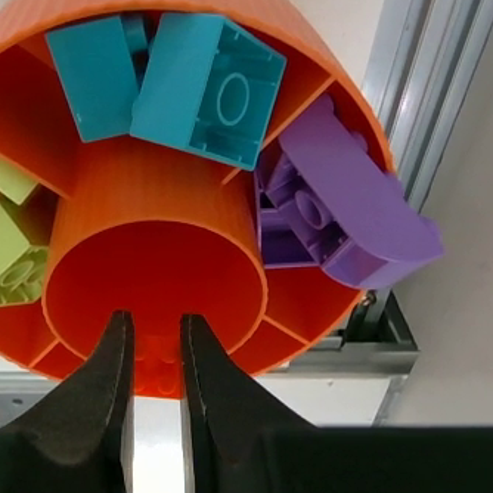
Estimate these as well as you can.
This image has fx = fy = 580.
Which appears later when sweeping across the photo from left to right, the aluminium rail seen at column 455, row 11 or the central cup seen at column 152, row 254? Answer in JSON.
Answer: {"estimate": "the aluminium rail"}
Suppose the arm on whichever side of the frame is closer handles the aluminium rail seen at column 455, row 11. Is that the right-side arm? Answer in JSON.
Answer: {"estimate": "yes"}
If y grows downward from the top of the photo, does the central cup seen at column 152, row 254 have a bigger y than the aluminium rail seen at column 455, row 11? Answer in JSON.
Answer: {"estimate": "yes"}
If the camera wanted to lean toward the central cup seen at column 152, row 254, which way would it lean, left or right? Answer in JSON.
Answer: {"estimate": "left"}
